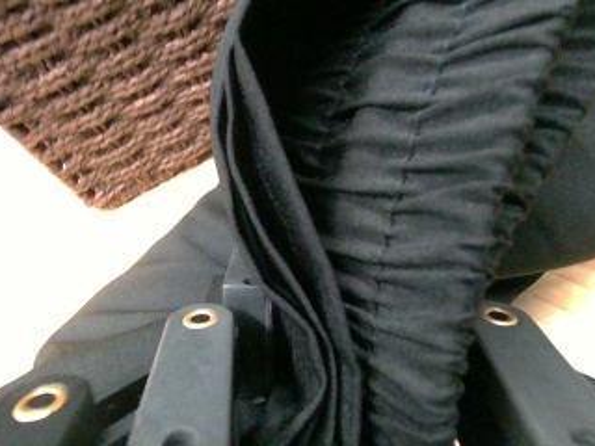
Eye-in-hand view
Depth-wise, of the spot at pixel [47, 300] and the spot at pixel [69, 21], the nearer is the spot at pixel [69, 21].
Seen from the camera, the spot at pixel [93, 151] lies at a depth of 19.7 centimetres.
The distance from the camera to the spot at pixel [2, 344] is 19.3 centimetres.
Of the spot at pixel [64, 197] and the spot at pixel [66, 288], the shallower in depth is the spot at pixel [66, 288].
